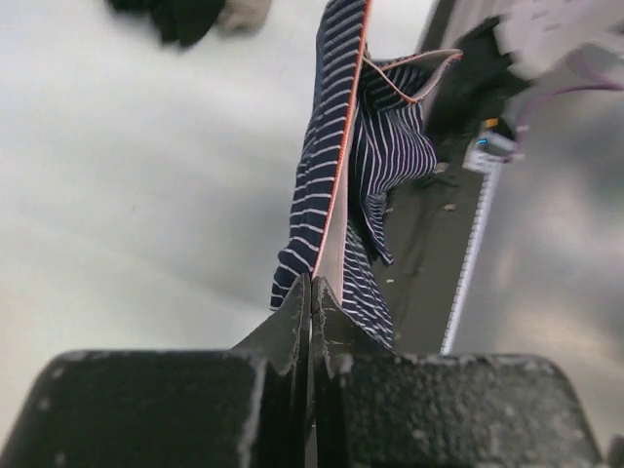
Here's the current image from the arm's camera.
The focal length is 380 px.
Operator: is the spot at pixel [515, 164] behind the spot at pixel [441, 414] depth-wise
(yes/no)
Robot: Yes.
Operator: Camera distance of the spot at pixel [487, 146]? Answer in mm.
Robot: Somewhere near 528 millimeters.
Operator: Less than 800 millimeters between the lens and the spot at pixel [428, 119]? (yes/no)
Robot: Yes.
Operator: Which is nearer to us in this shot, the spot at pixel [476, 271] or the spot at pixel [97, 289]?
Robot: That would be the spot at pixel [97, 289].
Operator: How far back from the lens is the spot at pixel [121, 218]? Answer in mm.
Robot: 434 millimeters or so.
